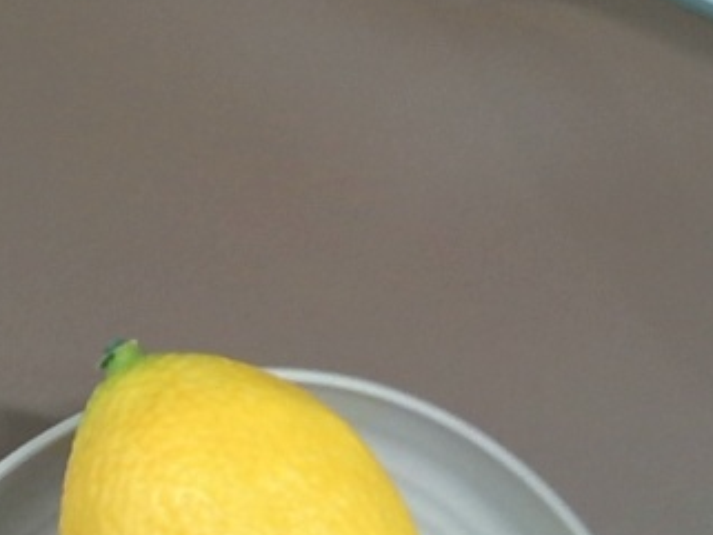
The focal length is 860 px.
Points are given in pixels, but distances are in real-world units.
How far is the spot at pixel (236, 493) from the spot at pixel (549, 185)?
19.6 cm

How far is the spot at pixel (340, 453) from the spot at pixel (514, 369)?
12.4 cm

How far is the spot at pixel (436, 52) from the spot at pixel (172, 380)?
19.1 cm

